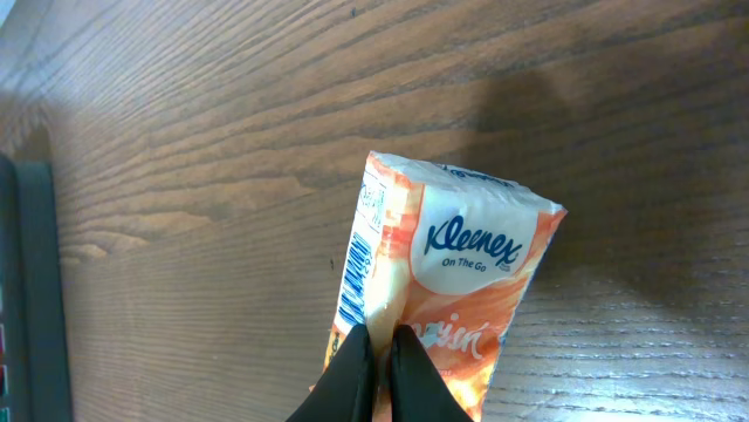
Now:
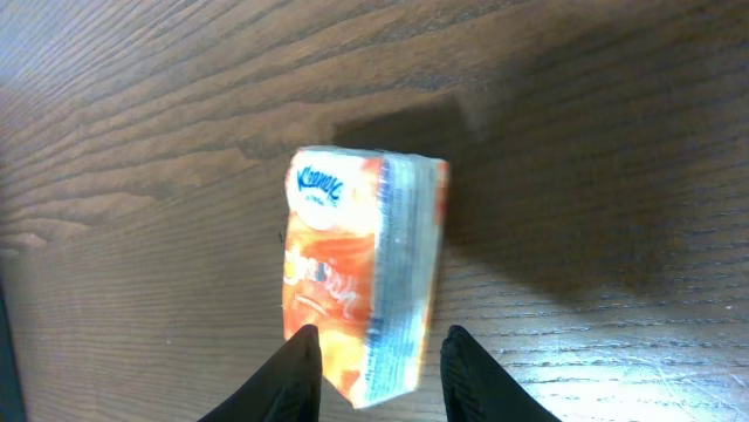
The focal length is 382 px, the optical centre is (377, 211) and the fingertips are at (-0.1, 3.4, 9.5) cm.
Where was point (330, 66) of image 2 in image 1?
[388, 104]
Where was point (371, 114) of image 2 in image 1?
[427, 151]
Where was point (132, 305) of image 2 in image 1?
[182, 319]
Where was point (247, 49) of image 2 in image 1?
[308, 86]
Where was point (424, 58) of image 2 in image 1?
[481, 101]
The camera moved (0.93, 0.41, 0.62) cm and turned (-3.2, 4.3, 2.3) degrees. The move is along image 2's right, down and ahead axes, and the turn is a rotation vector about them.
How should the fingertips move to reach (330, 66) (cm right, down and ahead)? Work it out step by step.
In image 1: (388, 104)
Lens distortion: small
Without the rotation = (388, 104) rotated by (3.2, -4.3, -2.3) degrees = (354, 81)
Shift in x = 354 - 330 = 24 px
Pixels from centre = 354 - 377 = -23 px
Depth = (focal length * move right - pixels from centre * move ahead) / shift = (382 * 0.93 - (-23) * 0.62) / 24 = (355.26 - (-14.26)) / 24 = 369.52 / 24 = 15.4 cm
Right of the camera = (x - centre x) * depth / focal length = (330 - 377) * 15.4 / 382 = -1.9 cm
Down from the camera = (y - centre y) * depth / focal length = (66 - 211) * 15.4 / 382 = -5.8 cm
Offset = (right, down, depth) - fingertips = (-1.9, -5.8, 15.4) - (-0.1, 3.4, 9.5) = (-1.8, -9.2, 5.9) cm
If I closed now, would that point be between the fingertips? no
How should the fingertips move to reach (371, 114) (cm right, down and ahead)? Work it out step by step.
In image 1: (427, 151)
Lens distortion: small
Without the rotation = (427, 151) rotated by (3.2, -4.3, -2.3) degrees = (396, 128)
Shift in x = 396 - 371 = 25 px
Pixels from centre = 396 - 377 = 19 px
Depth = (focal length * move right - pixels from centre * move ahead) / shift = (382 * 0.93 - 19 * 0.62) / 25 = (355.26 - 11.78) / 25 = 343.48 / 25 = 13.7 cm
Right of the camera = (x - centre x) * depth / focal length = (371 - 377) * 13.7 / 382 = -0.2 cm
Down from the camera = (y - centre y) * depth / focal length = (114 - 211) * 13.7 / 382 = -3.5 cm
Offset = (right, down, depth) - fingertips = (-0.2, -3.5, 13.7) - (-0.1, 3.4, 9.5) = (-0.1, -6.9, 4.2) cm
If I closed now, would that point be between the fingertips? no
